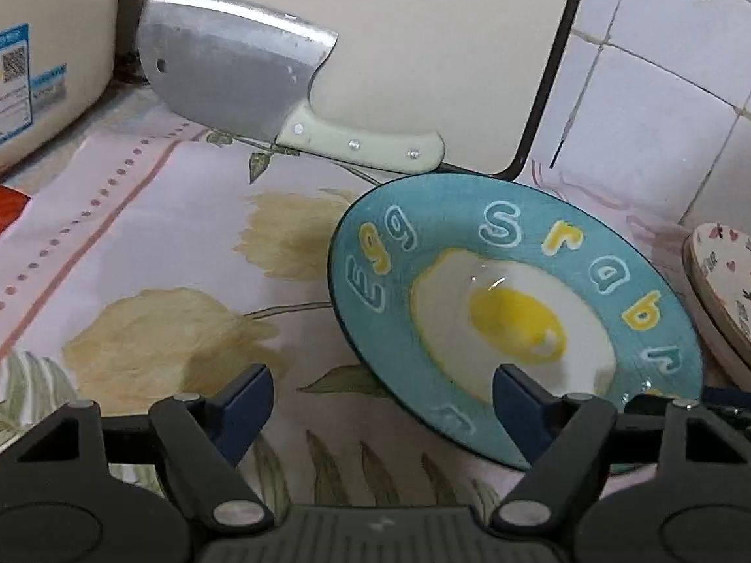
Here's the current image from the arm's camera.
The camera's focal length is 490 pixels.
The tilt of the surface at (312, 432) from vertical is 90 degrees.
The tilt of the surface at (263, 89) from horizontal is 68 degrees.
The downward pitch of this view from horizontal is 43 degrees.
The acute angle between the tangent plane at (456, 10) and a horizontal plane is 79 degrees.
